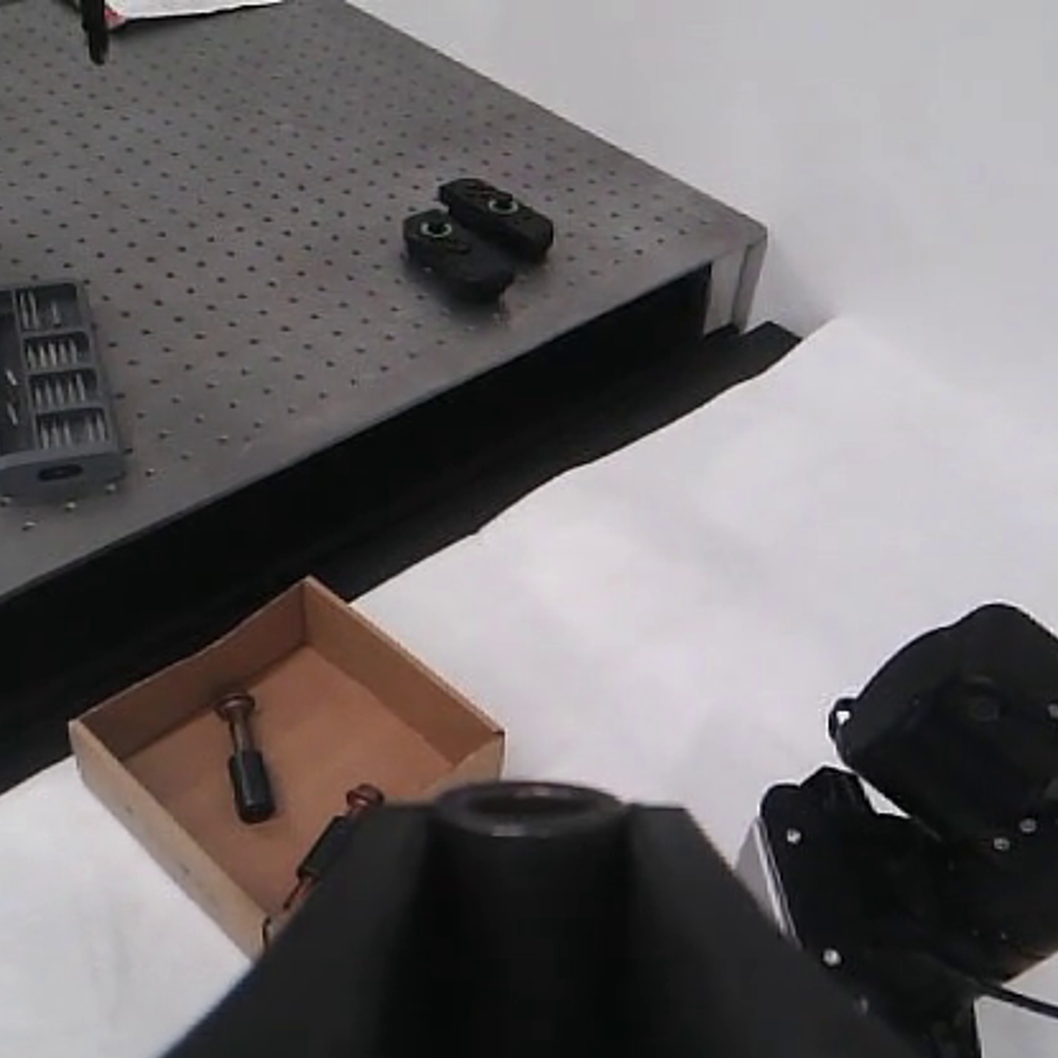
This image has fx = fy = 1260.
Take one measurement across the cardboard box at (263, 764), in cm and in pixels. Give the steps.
True size ≈ 15.5 cm
Edge pixels: (148, 850), (411, 657)
Size in pixels = √((411 - 148)² + (850 - 657)²) = 326 px
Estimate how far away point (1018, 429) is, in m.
0.89
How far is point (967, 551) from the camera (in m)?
0.80
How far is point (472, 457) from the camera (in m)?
0.85
